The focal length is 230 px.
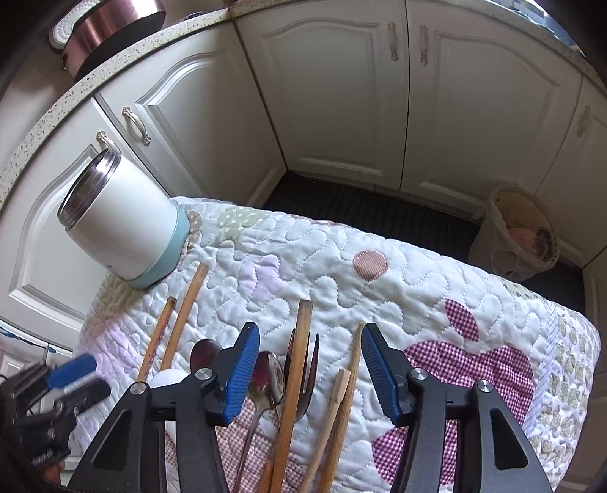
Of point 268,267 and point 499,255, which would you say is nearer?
point 268,267

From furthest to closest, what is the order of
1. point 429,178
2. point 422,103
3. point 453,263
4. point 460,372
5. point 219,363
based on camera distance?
point 429,178 → point 422,103 → point 453,263 → point 460,372 → point 219,363

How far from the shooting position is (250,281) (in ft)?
0.598

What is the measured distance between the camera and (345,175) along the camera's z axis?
81.0cm

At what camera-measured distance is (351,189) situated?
0.863 meters

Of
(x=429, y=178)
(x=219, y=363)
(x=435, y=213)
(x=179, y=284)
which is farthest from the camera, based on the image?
(x=435, y=213)

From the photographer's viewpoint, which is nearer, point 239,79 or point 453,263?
point 453,263

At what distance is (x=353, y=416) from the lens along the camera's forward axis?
0.127 metres

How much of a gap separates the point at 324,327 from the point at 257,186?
0.735 m

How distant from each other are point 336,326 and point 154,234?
0.177m

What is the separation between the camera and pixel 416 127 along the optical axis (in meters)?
0.508

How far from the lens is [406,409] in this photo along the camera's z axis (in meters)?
0.065

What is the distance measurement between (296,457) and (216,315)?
12.4 centimetres

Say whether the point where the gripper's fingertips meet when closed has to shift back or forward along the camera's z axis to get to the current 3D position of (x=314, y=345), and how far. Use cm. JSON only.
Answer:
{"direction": "forward", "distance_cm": 2.5}

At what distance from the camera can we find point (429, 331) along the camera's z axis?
0.138 metres

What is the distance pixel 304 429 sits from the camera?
129mm

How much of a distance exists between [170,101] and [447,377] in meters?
0.645

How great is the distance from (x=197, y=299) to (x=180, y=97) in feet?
1.654

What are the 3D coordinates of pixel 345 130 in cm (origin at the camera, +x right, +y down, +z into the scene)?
(12.4, -43.3, 63.1)

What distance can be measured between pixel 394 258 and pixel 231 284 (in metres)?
0.130

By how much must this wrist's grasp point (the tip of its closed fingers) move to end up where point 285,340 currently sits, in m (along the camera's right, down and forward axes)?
(-0.015, 0.013, 0.029)

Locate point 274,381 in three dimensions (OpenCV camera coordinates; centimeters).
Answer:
(-1.9, 7.1, 13.5)

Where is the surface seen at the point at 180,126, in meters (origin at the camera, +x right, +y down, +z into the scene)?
(-0.293, -0.336, 0.419)

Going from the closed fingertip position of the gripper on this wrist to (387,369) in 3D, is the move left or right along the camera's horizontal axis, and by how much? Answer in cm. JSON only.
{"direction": "right", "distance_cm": 3.2}

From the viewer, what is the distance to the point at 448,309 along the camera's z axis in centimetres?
13.8

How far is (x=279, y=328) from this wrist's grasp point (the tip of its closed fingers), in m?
0.039
